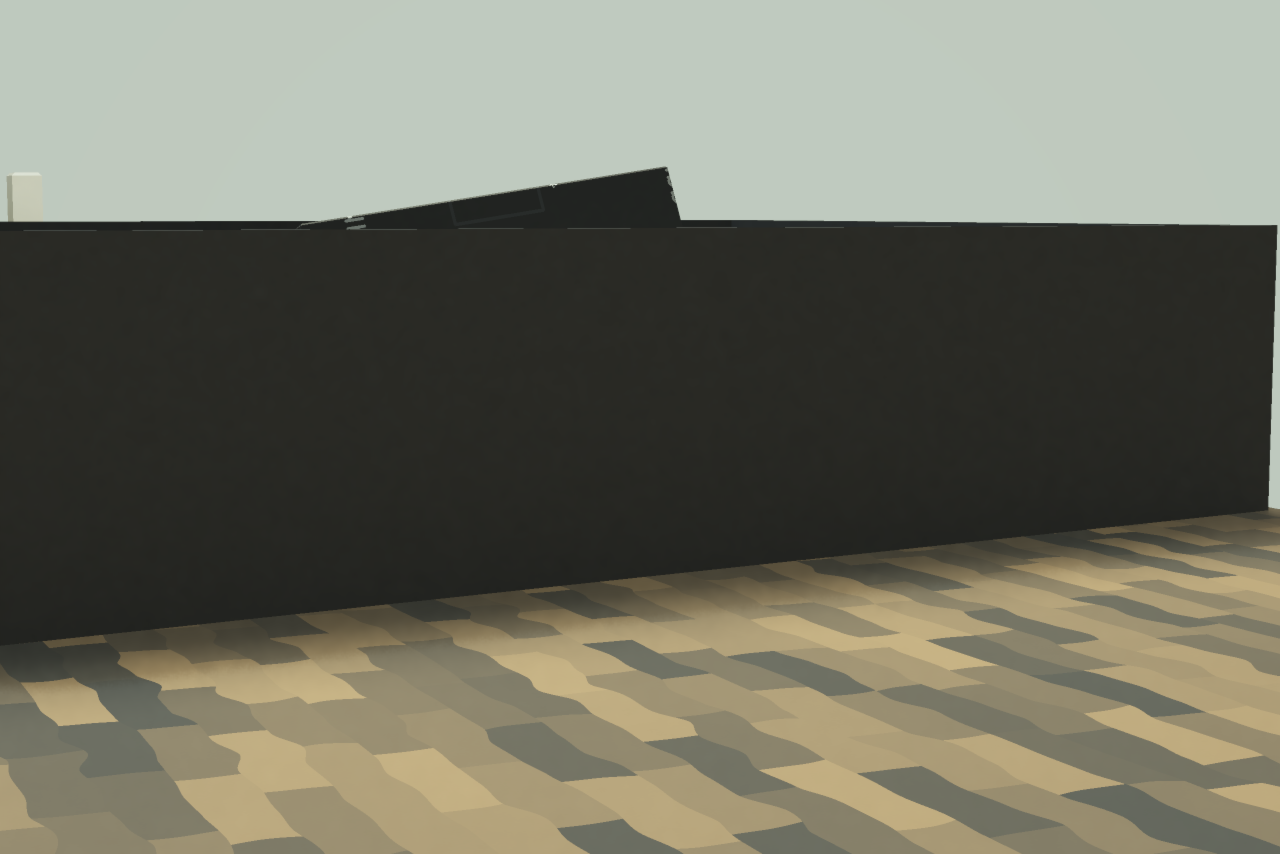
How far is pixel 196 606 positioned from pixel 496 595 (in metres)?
0.10

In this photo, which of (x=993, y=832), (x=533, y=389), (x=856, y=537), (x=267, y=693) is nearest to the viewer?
(x=993, y=832)

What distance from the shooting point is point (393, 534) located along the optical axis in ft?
2.22

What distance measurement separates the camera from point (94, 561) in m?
0.62

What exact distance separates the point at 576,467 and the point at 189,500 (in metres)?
0.14

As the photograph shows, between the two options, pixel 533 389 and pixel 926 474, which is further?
pixel 926 474

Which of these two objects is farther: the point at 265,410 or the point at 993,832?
the point at 265,410

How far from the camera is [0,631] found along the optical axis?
0.61m

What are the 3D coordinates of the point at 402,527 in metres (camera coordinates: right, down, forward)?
(-0.076, 0.032, 0.678)

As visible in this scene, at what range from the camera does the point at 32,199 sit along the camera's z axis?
2.80 metres

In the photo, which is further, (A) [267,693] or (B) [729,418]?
(B) [729,418]

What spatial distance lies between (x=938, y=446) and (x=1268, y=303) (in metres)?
0.18

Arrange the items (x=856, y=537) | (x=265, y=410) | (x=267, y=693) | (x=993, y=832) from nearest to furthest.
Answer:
(x=993, y=832)
(x=267, y=693)
(x=265, y=410)
(x=856, y=537)

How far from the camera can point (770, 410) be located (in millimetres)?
750

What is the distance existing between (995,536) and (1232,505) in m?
0.13

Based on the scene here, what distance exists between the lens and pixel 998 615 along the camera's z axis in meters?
0.66

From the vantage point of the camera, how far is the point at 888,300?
77.4 cm

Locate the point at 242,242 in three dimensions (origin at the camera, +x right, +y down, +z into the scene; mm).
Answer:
(-121, -56, 641)

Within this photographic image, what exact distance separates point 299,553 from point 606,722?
17.2cm

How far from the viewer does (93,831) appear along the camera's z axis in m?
0.43

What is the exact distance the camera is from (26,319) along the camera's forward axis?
1.996ft

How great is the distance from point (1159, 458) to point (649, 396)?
247mm

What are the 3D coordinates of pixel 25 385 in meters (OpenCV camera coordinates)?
(-0.178, -0.012, 0.610)
